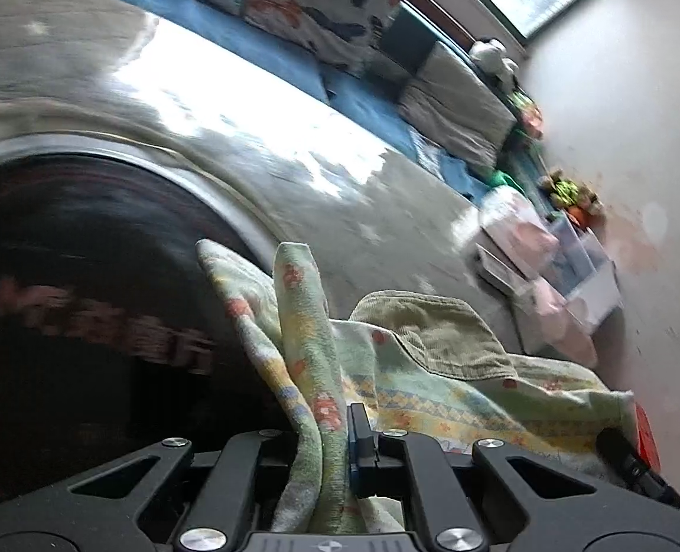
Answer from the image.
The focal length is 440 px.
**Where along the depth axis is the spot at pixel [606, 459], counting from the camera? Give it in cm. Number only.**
23.1

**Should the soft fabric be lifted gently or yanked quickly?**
Gently

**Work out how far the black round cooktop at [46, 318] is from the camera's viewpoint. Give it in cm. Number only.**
16.5

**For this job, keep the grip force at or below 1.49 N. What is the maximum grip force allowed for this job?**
1.49 N

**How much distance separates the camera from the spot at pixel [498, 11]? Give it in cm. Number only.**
236.9

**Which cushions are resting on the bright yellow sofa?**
The sofa is blue, not yellow.

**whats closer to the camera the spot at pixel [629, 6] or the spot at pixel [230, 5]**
spot at pixel [230, 5]

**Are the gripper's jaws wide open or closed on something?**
The jaws are closed on a patterned cloth.

